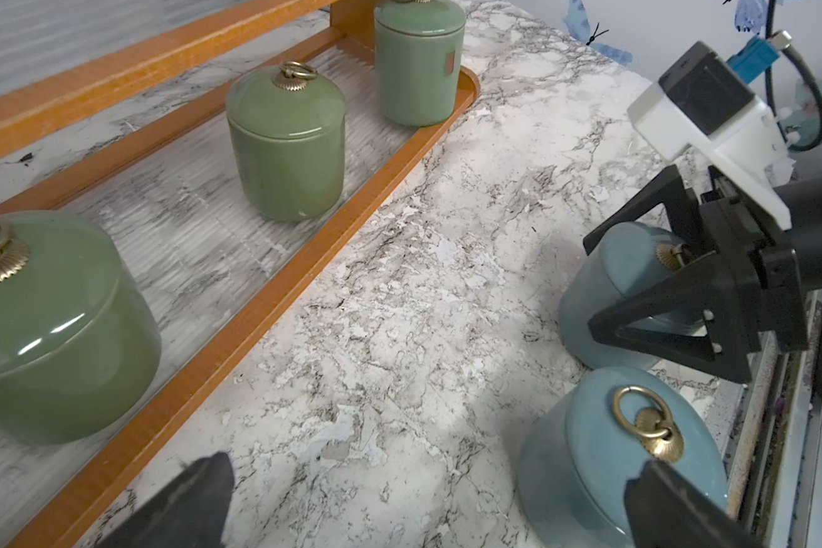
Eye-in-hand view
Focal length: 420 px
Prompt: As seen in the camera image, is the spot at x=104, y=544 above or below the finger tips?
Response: below

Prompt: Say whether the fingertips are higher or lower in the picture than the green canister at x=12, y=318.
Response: lower

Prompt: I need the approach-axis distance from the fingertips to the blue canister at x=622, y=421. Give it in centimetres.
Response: 6.8

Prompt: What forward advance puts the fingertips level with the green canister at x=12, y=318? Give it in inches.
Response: 2.4

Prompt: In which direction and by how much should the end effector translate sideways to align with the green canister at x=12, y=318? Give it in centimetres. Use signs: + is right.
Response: -15.0

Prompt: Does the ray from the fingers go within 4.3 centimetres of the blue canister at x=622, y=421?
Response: no

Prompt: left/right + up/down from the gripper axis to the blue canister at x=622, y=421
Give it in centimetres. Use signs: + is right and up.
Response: 8.6, -6.2

